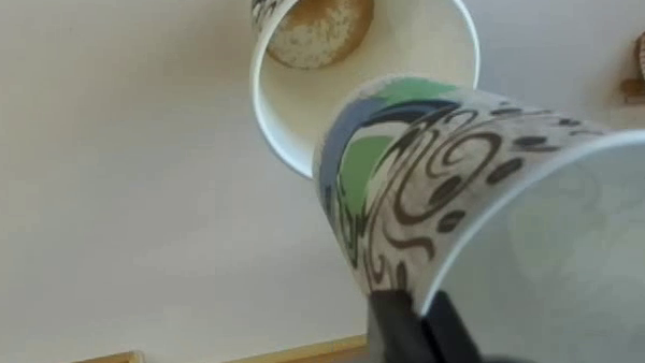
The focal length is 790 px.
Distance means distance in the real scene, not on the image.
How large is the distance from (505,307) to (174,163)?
0.836 ft

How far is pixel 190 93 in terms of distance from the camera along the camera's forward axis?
0.41 meters

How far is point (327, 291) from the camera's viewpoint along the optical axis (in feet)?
1.61

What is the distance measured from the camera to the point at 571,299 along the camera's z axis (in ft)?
0.68

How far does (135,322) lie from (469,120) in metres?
0.34

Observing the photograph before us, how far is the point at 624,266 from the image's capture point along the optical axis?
0.655 feet

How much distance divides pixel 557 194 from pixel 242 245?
0.28 meters

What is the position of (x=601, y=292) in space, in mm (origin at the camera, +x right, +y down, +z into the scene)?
(70, 29, 203)

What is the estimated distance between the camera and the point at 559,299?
208 mm

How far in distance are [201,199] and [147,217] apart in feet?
0.11

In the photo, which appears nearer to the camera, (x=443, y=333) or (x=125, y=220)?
(x=443, y=333)

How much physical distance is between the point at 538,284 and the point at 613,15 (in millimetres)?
277

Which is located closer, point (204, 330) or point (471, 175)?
point (471, 175)

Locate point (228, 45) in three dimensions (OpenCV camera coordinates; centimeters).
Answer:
(-4.8, -6.8, 40.4)

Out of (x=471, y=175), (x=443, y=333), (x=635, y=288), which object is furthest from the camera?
(x=635, y=288)

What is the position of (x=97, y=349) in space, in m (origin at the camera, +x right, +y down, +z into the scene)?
(-0.140, 0.105, 0.476)

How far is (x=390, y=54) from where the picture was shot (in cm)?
38.9

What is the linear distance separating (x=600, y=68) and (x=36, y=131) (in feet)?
1.01

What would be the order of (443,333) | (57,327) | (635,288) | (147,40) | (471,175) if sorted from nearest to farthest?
1. (443,333)
2. (471,175)
3. (635,288)
4. (147,40)
5. (57,327)

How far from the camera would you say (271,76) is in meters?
0.41

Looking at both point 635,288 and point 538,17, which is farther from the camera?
point 538,17

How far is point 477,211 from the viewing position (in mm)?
155

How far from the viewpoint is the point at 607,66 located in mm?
456
